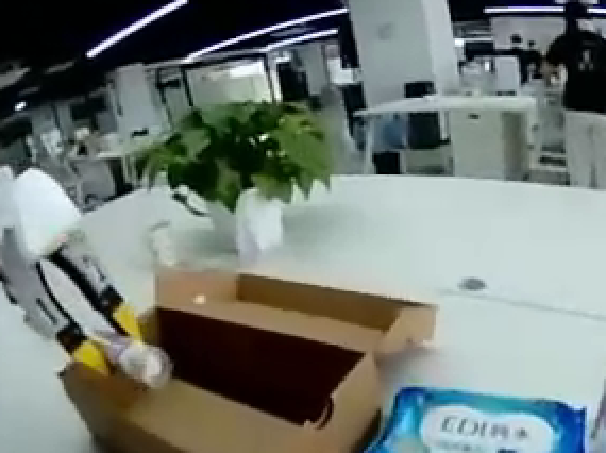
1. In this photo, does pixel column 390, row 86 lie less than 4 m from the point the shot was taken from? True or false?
False.
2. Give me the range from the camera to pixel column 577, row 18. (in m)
2.216 m.
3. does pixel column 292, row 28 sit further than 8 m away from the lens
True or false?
False.
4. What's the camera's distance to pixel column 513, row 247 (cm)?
70.7 cm.
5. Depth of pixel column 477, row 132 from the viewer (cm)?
308.5 cm.
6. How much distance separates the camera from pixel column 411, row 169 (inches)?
175.9 in.
